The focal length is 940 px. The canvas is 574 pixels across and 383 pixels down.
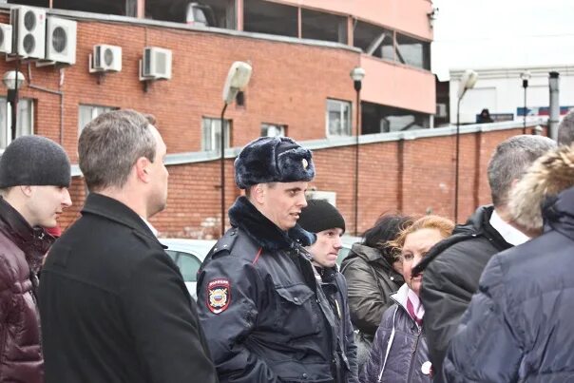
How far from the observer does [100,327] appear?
308cm

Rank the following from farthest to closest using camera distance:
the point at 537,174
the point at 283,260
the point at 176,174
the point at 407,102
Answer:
the point at 407,102, the point at 176,174, the point at 283,260, the point at 537,174

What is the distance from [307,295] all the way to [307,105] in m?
24.1

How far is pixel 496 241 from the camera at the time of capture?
3.50 m

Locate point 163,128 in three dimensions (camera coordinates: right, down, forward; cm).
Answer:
(-316, -161, 2422)

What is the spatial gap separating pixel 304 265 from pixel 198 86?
2098 centimetres

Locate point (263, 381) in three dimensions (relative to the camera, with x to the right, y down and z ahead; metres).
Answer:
(-0.10, 0.83, 4.13)

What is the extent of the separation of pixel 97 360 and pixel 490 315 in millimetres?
1271

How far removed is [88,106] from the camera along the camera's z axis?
74.3 ft

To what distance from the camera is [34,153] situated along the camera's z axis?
4.62 m

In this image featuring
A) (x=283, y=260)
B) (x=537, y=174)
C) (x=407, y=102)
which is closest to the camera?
(x=537, y=174)

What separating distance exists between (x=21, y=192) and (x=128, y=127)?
1.45 m

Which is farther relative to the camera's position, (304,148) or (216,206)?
(216,206)

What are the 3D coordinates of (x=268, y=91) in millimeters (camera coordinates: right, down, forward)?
(-530, -2852, 26984)

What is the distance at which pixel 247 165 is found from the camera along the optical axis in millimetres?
4617

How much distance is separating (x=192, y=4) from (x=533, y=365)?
24077mm

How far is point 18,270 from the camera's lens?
416 cm

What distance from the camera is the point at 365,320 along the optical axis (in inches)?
234

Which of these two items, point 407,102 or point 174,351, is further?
point 407,102

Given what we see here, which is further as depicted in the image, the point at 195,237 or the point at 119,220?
the point at 195,237

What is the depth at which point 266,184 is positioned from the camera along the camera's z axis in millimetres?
4570

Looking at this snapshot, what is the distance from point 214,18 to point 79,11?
5.56m

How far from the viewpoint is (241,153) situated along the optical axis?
4.68 meters
